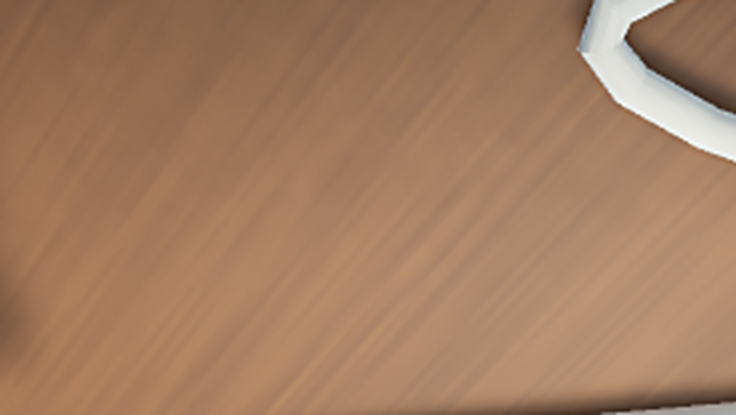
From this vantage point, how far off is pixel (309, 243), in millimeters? 105
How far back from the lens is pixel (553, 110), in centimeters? 9.6
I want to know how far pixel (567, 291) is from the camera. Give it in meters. 0.105
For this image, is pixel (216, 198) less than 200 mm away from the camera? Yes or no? Yes
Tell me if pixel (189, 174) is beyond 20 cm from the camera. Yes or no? No
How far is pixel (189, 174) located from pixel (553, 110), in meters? 0.035
